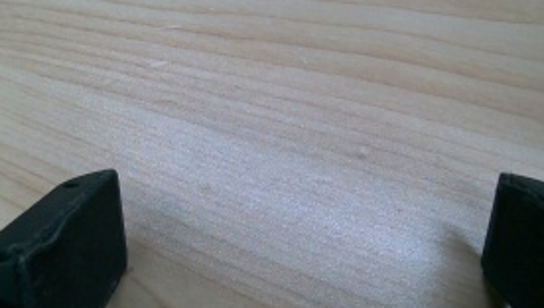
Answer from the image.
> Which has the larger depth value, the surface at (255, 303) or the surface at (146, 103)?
The surface at (146, 103).
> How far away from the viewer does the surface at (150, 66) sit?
12.7 cm.
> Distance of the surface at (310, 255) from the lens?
9.9 cm.
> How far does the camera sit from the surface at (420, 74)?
12.6 cm.
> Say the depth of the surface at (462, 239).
10.1 cm.
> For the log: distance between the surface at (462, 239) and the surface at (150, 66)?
9.7 cm.
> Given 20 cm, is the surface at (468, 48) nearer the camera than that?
Yes.
